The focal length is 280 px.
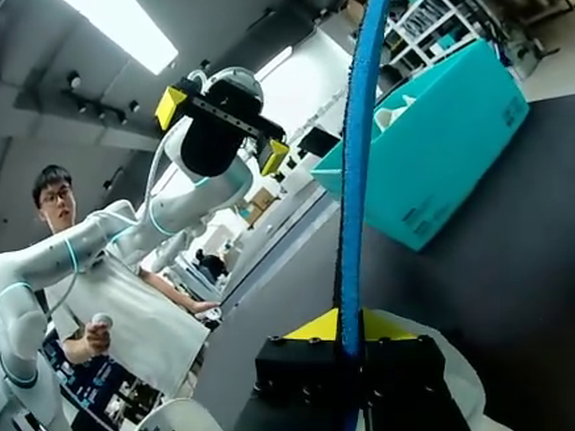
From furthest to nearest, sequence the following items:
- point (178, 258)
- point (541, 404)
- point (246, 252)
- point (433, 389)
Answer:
point (178, 258) → point (246, 252) → point (541, 404) → point (433, 389)

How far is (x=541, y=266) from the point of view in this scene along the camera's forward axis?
14.4cm

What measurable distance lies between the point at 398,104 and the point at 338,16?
493.9 centimetres

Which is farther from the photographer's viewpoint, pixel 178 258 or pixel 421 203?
pixel 178 258

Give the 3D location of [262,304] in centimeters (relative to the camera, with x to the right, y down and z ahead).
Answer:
(-7.3, 23.4, 71.1)

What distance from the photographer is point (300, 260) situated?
0.712m

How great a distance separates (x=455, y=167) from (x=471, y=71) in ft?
0.456

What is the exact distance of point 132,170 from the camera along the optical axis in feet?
15.354

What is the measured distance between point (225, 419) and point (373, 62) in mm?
536

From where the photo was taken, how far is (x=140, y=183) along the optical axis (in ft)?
15.499

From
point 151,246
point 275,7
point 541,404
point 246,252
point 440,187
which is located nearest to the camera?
point 541,404

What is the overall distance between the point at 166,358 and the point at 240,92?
949 millimetres

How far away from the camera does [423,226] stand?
0.303m

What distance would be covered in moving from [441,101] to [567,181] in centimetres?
17.8

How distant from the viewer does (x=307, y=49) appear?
430.2cm

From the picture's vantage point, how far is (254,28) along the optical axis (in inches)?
165.70

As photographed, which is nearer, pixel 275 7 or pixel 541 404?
pixel 541 404

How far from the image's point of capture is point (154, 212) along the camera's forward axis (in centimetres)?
56.1

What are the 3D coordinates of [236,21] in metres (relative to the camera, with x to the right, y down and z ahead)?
(-1.036, -3.105, 3.684)

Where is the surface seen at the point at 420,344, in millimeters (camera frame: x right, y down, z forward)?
(40, 42, 73)

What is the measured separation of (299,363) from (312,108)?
15.534 feet

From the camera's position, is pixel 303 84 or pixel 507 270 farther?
pixel 303 84

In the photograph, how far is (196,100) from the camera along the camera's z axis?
266 mm
